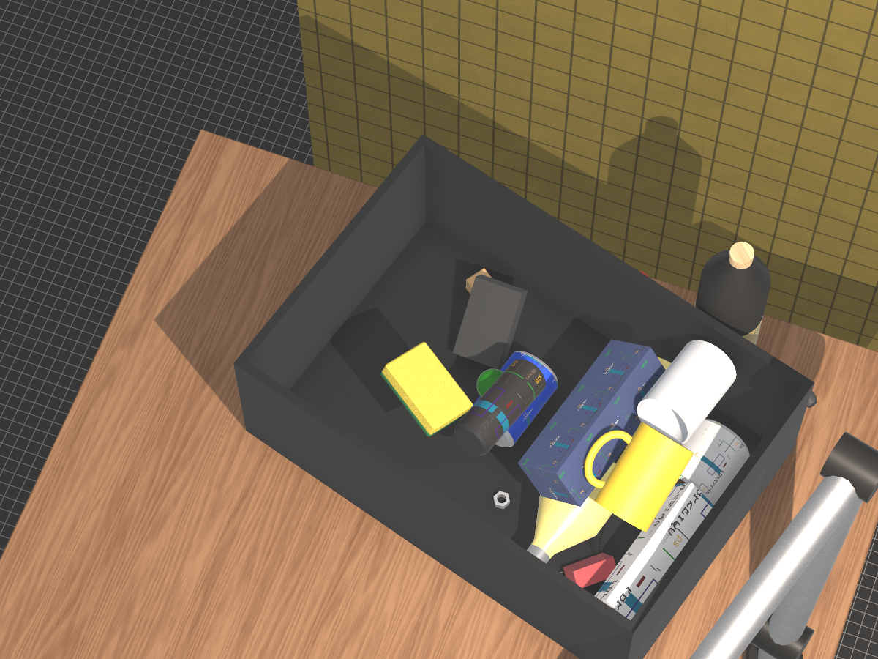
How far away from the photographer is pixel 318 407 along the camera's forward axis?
11.343 feet

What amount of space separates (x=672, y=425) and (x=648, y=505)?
138 mm

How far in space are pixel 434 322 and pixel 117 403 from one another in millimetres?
436

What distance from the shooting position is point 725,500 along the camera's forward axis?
3.168 metres

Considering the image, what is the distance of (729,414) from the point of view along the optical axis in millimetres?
3442

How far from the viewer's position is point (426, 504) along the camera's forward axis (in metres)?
3.206

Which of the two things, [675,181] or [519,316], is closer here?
[519,316]

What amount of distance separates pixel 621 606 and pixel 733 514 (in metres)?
0.193

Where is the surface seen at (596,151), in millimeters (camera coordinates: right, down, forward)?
(245, -275, 4050)

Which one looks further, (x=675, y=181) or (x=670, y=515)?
(x=675, y=181)

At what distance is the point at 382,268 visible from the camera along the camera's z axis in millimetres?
3520

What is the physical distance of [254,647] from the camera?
3.323m

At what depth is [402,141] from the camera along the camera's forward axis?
425.5cm

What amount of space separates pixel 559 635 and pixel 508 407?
294 mm

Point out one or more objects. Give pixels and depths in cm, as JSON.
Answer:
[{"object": "can", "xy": [500, 407], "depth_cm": 328.3}, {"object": "nut", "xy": [503, 496], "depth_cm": 339.8}]

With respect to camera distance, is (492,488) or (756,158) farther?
(756,158)

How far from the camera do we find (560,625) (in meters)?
3.254

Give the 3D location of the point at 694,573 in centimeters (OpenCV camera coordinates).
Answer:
(32.1, 30.6, 327.8)
